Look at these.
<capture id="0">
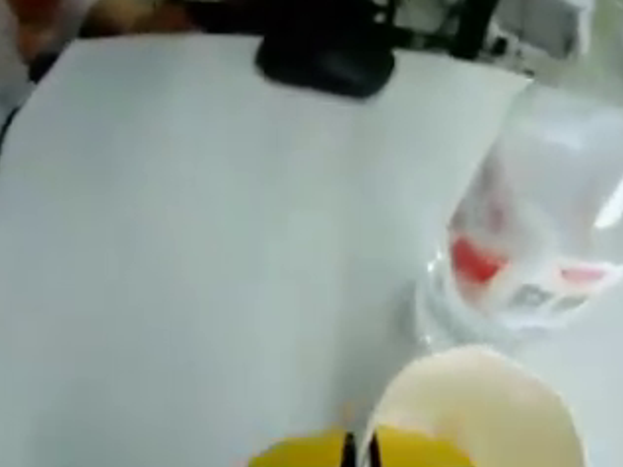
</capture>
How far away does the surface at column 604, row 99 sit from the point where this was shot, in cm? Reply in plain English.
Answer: The depth is 7.5 cm.
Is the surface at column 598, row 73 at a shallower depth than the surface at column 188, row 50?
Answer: Yes
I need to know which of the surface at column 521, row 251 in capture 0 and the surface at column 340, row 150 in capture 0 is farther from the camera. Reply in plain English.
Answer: The surface at column 340, row 150 in capture 0 is further.
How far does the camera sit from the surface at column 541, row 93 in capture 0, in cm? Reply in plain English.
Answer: 9.5 cm, roughly.
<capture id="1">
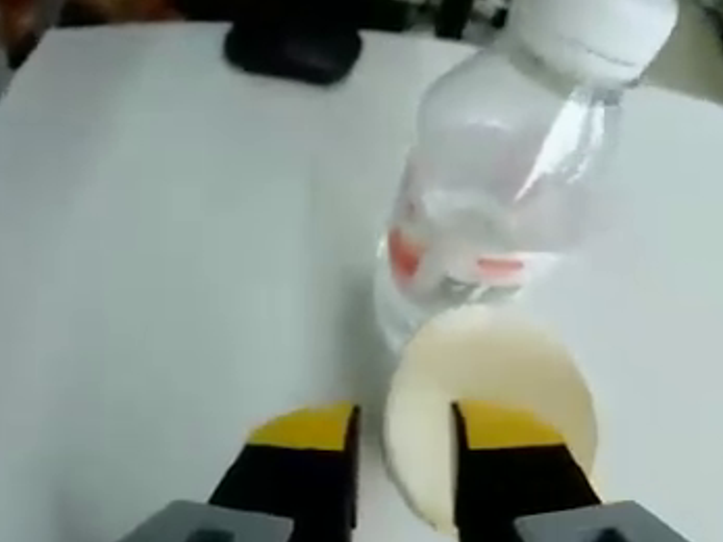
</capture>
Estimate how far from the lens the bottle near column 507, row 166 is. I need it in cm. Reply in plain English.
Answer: 9.5 cm.
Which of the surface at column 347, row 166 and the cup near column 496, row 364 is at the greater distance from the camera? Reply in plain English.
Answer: The surface at column 347, row 166, by depth.
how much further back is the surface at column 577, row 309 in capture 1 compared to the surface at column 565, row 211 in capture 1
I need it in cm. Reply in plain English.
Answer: About 12.2 cm.
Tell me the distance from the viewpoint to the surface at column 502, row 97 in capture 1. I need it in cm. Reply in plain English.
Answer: Its depth is about 9.1 cm.
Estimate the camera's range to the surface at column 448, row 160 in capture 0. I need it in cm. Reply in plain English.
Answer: That's 24.8 cm.
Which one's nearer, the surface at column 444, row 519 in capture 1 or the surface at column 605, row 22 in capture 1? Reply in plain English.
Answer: The surface at column 605, row 22 in capture 1 is closer.
